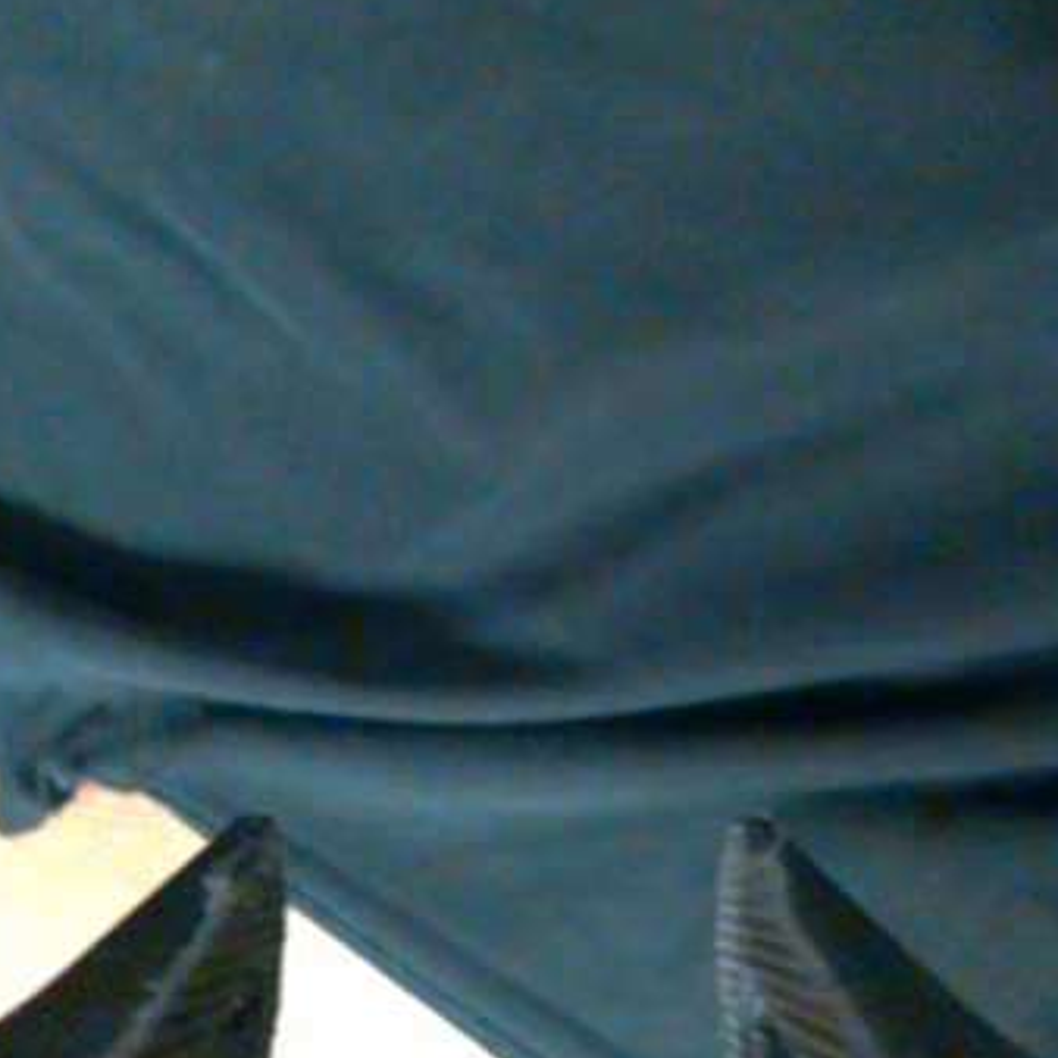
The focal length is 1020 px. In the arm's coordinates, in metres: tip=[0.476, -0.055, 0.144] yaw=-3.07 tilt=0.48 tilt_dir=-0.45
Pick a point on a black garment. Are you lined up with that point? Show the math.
Black garment: at (633, 405)
Where the gripper would land: (784, 560)
Offset right in the picture: about -0.037 m
Offset up in the picture: about 0.033 m
Picture right, in the arm's axes = (cos(yaw), sin(yaw)) = (cos(-3.07), sin(-3.07)) = (-0.997, -0.072)
Picture up, in the arm's axes = (-sin(yaw), cos(yaw)) = (0.072, -0.997)
Move = offset right * picture right + offset up * picture up = -0.037 * (-0.997, -0.072) + 0.033 * (0.072, -0.997) = (0.039, -0.030) m
Goal = tip + move = (0.476, -0.055) + (0.039, -0.030) = (0.515, -0.085) m
Distance to move = sqrt(0.039^2 + (-0.030)^2) = 0.049 m
Lined up (within 0.02 m)? 0.049 >= 0.02, so no
